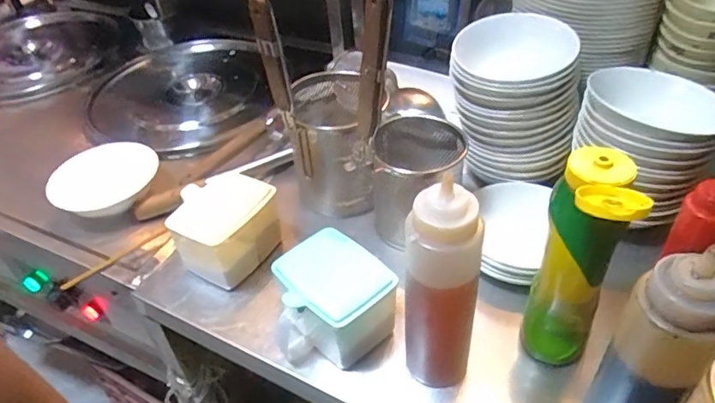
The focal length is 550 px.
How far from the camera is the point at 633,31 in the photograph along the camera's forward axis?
723 mm

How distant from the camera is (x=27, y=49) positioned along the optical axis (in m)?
1.18

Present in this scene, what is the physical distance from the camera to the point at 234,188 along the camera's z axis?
2.227 feet

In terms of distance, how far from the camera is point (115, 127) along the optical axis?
37.73 inches

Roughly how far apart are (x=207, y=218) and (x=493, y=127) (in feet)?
1.19

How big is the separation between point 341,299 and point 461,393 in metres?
0.16

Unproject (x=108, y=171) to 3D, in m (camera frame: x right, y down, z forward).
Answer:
(-0.360, -0.044, 0.790)

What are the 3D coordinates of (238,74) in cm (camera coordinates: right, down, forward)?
(-23.3, -25.0, 107.3)

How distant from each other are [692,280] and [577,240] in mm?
133

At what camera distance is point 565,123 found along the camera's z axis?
677 mm

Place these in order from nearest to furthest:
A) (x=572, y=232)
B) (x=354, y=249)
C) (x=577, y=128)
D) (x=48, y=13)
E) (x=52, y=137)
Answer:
(x=572, y=232) → (x=354, y=249) → (x=577, y=128) → (x=52, y=137) → (x=48, y=13)

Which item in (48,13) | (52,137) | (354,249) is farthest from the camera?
(48,13)

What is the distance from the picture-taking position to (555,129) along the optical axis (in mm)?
679

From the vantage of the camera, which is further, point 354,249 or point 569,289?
point 354,249

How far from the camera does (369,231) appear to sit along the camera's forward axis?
0.71 metres

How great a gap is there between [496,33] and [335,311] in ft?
1.49

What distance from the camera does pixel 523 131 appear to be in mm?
674

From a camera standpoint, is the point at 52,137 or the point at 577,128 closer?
the point at 577,128

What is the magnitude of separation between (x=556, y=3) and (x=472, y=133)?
0.23 metres

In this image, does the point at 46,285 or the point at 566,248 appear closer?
the point at 566,248

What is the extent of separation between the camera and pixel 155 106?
3.298 ft

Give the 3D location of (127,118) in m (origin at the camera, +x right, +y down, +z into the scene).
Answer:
(-0.413, -0.149, 0.981)

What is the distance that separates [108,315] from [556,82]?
0.76 m
